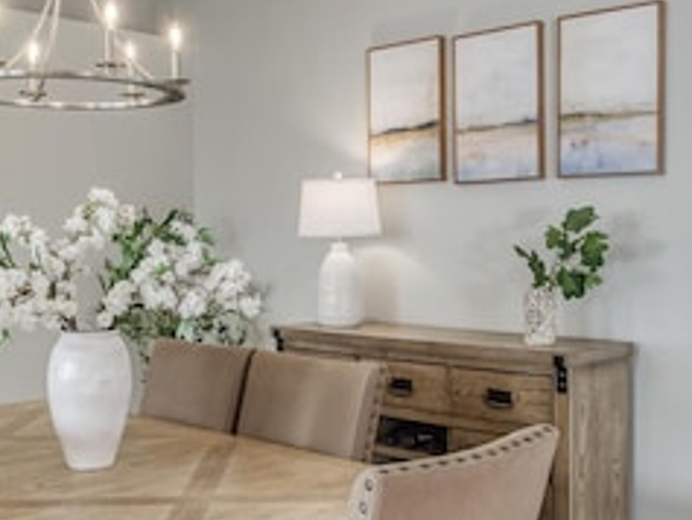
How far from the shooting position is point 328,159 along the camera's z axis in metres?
4.33

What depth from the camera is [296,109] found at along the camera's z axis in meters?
4.45

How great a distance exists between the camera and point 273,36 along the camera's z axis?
453 centimetres

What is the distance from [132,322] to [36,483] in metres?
0.45

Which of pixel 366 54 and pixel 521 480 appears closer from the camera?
pixel 521 480

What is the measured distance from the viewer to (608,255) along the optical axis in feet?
11.0

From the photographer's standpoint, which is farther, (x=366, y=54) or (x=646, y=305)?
(x=366, y=54)

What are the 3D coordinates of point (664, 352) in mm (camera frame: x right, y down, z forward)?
(1078, 311, 3234)

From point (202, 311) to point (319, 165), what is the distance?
7.11 feet

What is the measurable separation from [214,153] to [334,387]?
259 centimetres

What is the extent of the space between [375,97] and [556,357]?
1.57 m

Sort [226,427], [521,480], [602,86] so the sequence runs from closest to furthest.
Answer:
[521,480], [226,427], [602,86]

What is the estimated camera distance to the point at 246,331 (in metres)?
4.68

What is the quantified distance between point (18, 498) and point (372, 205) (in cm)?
209

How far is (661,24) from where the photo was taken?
10.5ft

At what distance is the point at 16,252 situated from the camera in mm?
2229

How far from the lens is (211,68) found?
4.86 meters

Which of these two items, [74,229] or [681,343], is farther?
[681,343]

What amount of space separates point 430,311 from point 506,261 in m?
0.42

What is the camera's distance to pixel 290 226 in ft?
14.8

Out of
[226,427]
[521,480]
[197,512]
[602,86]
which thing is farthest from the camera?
[602,86]

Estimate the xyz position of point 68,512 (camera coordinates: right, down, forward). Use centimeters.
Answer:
(-58, 52, 198)

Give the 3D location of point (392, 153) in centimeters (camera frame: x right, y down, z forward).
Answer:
(20, -45, 401)
